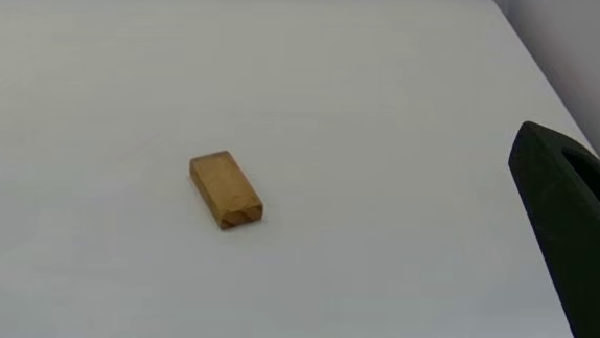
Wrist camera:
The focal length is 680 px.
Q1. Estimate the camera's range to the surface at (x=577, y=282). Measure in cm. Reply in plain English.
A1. About 11.0 cm.

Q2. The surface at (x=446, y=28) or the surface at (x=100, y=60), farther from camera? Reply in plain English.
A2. It would be the surface at (x=446, y=28).

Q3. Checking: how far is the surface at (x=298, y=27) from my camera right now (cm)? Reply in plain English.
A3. 66.3 cm from the camera.

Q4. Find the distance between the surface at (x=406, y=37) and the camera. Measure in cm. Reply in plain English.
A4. The depth is 66.3 cm.

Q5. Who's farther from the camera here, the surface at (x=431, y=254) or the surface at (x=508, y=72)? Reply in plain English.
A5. The surface at (x=508, y=72), it's more distant.

